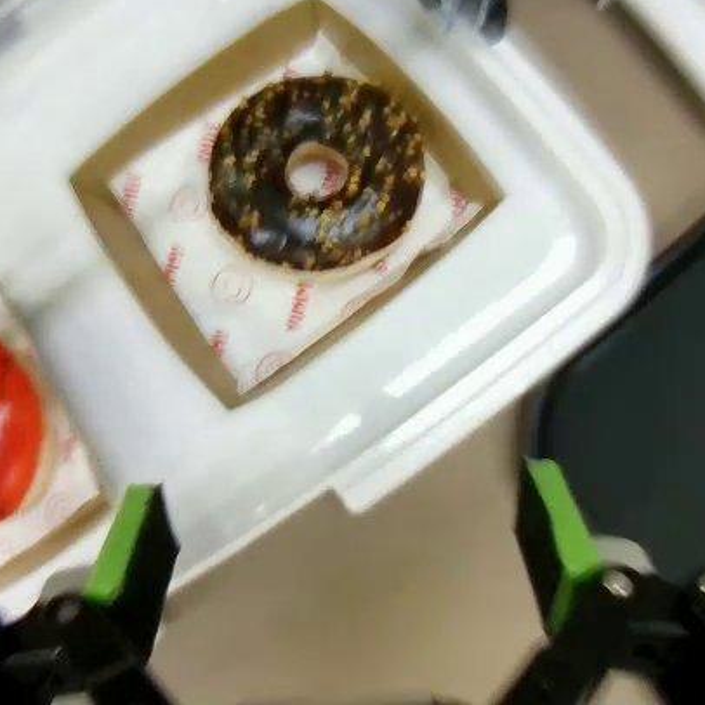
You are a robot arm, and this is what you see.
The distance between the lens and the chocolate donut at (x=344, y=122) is 256mm.
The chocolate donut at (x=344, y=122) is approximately 90mm in width.
